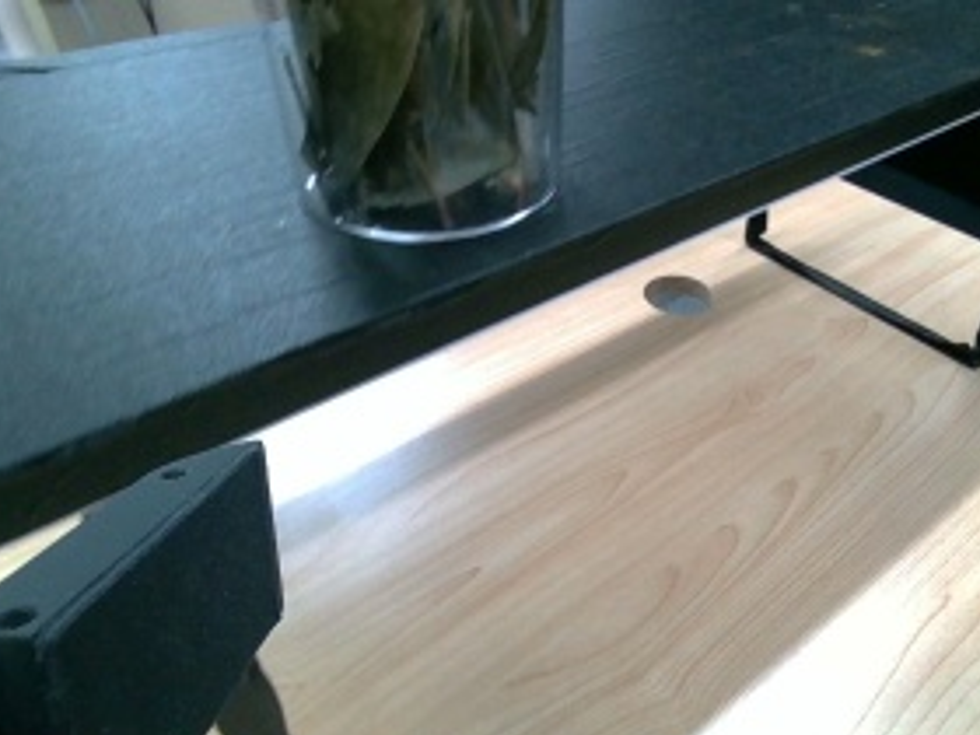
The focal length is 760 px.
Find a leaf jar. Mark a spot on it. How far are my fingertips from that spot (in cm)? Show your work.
Where the fingertips would meet: pixel (643, 463), depth ~ 11.2 cm
Leaf jar: pixel (432, 75), depth ~ 14.6 cm
Forward = object depth - fingertip depth = 14.6 - 11.2 = 3.4 cm
Right of the fingertips ~ -3.7 cm
Down from the fingertips ~ -7.3 cm
Distance = sqrt(forward**2 + right**2 + down**2) = sqrt(3.4**2 + (-3.7)**2 + (-7.3)**2) = 8.9 cm
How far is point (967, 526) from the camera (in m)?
0.386
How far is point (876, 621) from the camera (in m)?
0.345
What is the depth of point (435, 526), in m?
0.379
